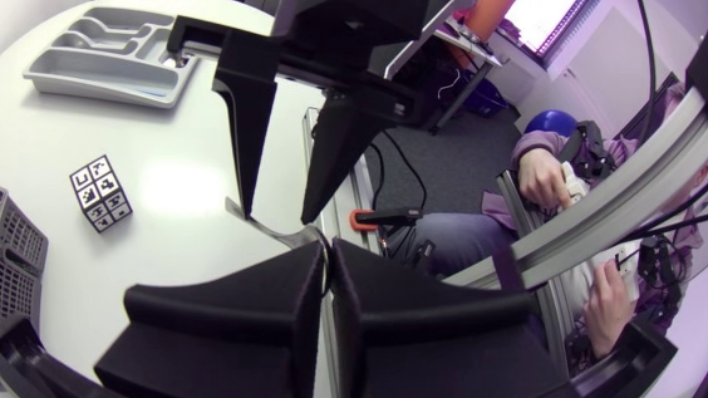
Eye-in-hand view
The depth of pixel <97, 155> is 11 inches.
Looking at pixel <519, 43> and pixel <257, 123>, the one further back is pixel <519, 43>.
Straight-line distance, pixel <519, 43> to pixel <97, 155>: 142 inches.
